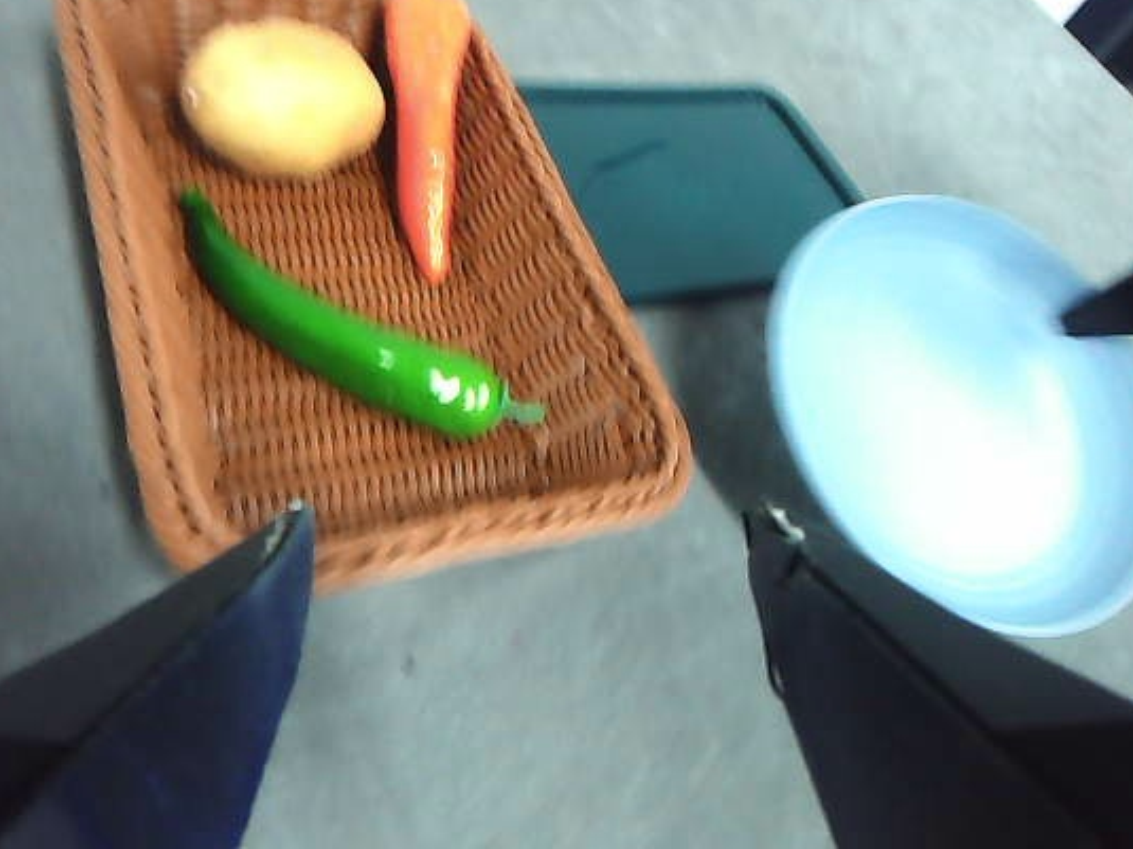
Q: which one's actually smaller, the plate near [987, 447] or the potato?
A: the potato
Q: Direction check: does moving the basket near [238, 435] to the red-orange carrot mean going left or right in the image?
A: right
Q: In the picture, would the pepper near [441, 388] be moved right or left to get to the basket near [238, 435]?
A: left
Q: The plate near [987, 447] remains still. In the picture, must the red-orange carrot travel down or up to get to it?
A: down
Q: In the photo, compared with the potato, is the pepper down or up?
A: down
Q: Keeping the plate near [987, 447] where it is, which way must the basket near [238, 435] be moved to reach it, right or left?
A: right
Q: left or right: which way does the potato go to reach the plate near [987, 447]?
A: right
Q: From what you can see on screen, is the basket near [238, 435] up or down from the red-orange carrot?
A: down
